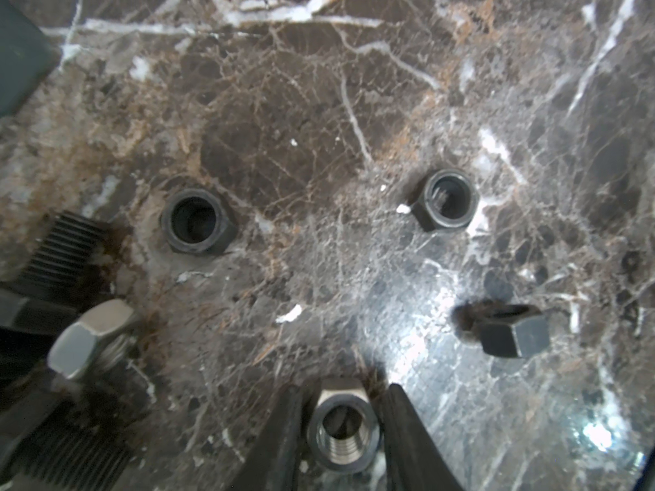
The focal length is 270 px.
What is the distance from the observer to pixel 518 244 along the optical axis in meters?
0.108

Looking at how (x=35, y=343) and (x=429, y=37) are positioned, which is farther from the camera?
(x=429, y=37)

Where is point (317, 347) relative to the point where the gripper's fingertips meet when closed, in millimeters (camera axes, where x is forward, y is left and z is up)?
(7, 9, 15)

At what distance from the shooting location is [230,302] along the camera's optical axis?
0.336 feet

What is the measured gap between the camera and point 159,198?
0.105 m

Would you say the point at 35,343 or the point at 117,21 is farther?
the point at 117,21

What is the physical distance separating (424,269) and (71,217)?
0.120 m

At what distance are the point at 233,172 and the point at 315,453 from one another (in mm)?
95

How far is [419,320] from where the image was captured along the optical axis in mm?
104

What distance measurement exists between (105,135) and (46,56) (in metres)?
0.031

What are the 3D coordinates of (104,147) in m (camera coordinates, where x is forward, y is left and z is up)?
(0.106, 0.082, 0.034)

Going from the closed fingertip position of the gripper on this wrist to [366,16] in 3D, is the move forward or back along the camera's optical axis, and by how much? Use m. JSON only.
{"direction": "forward", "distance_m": 0.019}

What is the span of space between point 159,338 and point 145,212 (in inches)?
1.68

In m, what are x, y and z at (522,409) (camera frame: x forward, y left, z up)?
(0.102, -0.075, -0.059)

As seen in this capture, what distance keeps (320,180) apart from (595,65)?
0.133m

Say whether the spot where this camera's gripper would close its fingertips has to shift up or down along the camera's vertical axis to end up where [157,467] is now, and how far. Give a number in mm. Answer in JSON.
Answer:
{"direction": "down", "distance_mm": 21}

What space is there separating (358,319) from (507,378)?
0.062 meters

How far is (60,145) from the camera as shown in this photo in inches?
4.16

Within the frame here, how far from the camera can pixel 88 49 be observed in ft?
0.358

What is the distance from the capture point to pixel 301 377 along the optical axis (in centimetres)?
10.1

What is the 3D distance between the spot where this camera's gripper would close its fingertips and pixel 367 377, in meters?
0.012

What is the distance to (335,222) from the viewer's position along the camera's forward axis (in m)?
0.106

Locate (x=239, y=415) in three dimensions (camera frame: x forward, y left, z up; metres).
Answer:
(0.099, 0.031, -0.056)

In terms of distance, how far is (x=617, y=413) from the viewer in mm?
103
